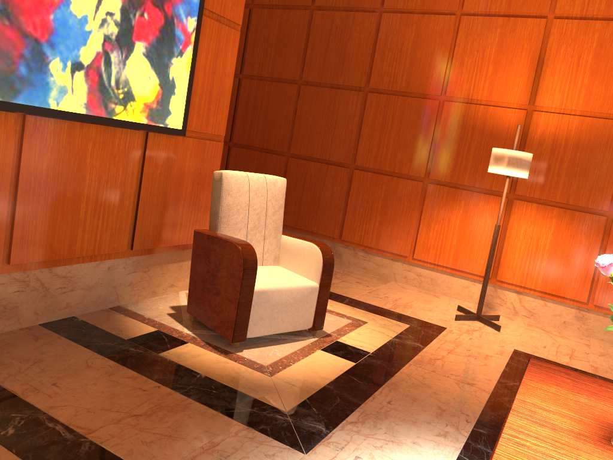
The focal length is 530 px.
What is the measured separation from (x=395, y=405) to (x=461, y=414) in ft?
1.13

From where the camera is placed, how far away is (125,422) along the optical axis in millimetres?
2118

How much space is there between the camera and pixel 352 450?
7.22 feet

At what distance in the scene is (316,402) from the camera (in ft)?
8.40

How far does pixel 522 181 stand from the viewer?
4759mm

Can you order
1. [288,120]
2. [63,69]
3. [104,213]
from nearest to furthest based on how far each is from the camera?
[63,69] → [104,213] → [288,120]

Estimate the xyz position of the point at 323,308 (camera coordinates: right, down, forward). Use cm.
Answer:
(11, 65, 345)

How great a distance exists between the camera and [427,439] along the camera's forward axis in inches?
94.2

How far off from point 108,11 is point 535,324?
163 inches

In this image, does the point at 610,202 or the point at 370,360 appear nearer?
the point at 370,360

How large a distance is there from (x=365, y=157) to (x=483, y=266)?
1582 mm

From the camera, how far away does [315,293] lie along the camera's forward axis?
337 cm

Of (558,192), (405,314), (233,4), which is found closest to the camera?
(233,4)

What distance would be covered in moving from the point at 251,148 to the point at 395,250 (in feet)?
6.85

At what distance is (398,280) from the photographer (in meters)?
5.39

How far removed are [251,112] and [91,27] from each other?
11.4ft

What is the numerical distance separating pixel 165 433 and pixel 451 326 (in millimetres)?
2695

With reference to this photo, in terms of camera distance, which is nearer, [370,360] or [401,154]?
[370,360]

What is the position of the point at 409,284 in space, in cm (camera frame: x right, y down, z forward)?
(103, 76, 534)

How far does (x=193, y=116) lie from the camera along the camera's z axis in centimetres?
358

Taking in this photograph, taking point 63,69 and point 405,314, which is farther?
point 405,314

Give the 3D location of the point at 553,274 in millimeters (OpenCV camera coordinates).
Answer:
(2167, 578, 4656)

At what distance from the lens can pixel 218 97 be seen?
376cm
